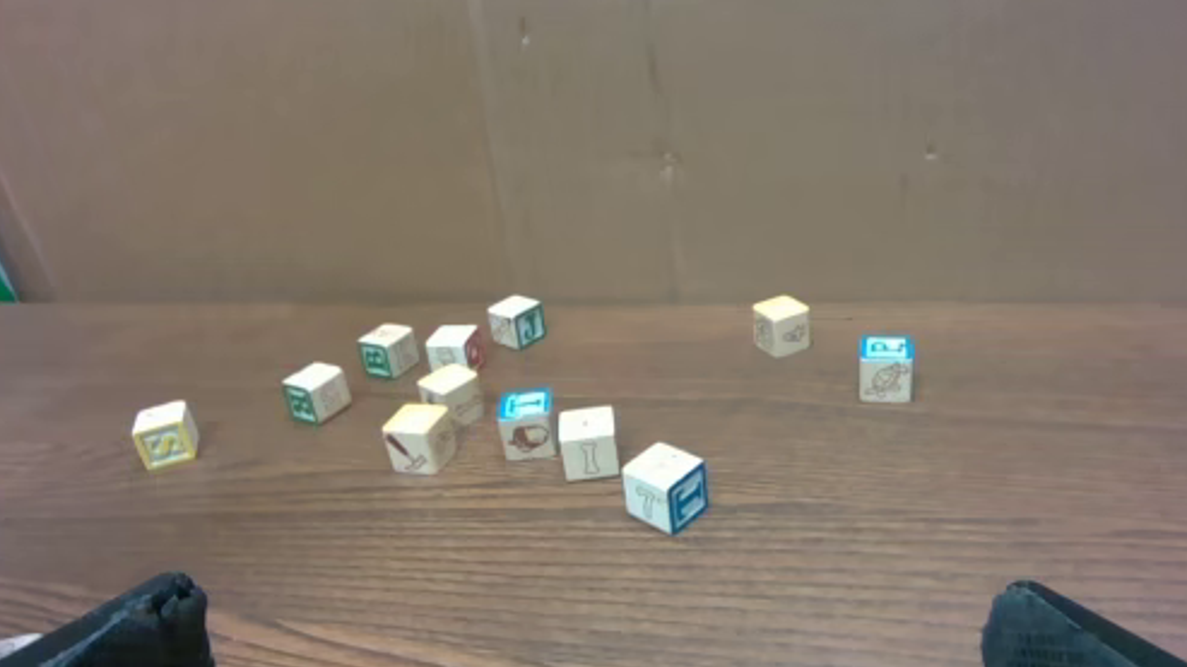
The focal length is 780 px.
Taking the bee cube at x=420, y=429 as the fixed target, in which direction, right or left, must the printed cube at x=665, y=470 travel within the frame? left
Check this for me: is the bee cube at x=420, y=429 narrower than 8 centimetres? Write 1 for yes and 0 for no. 1
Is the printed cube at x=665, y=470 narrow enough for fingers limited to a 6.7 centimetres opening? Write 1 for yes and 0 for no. 1
